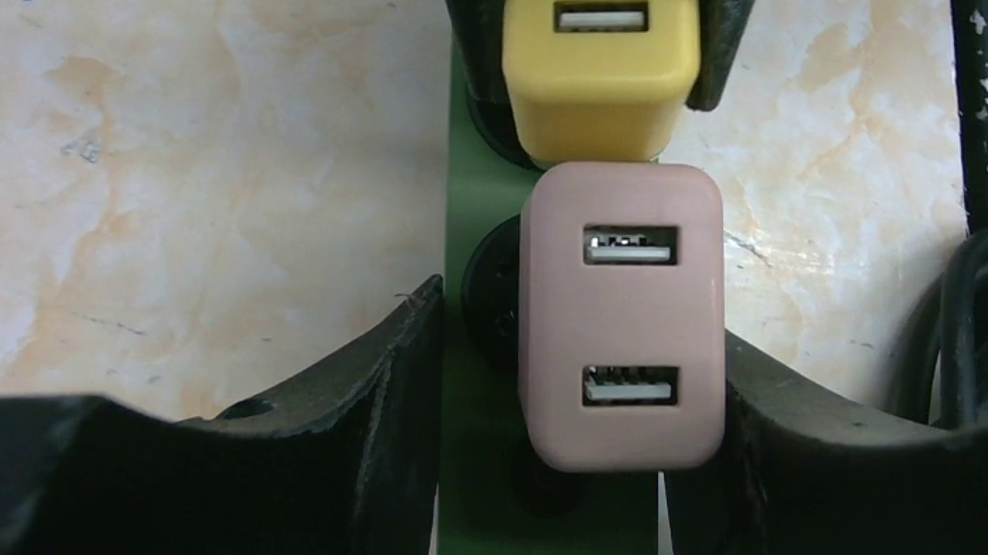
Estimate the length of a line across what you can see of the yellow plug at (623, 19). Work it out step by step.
Real size ≈ 2.5 cm
Edge pixels: (504, 19), (697, 19)
Apparent size = 697 − 504 = 193 px
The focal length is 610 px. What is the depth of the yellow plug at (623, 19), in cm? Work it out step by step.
Distance from the camera = focal length × real size ÷ apparent size = 610 × 2.5 ÷ 193 = 7.9 cm
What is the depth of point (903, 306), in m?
0.175
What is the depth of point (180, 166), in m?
0.182
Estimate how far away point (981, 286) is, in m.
0.174
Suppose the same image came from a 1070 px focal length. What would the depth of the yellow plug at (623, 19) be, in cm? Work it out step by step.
Distance from the camera = focal length × real size ÷ apparent size = 1070 × 2.5 ÷ 193 = 13.9 cm
